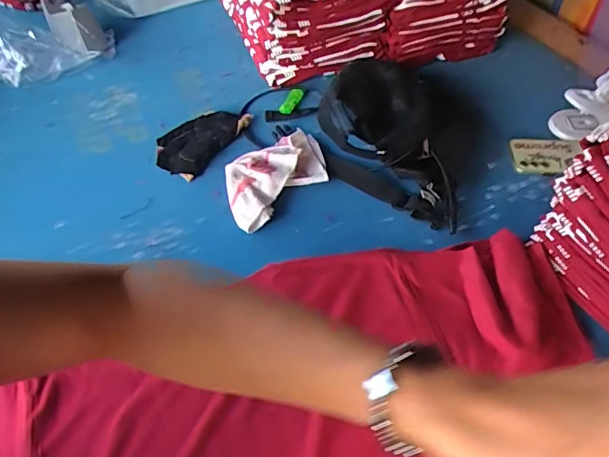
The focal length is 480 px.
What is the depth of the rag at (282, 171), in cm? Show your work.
Endpoints: (229, 205), (320, 147)
True span ≈ 17.0 cm
Span in pixels = √((320 - 229)² + (205 - 147)²) = 108 px
Depth = focal length × true span / span in pixels = 480 × 17.0 / 108 = 75.6 cm
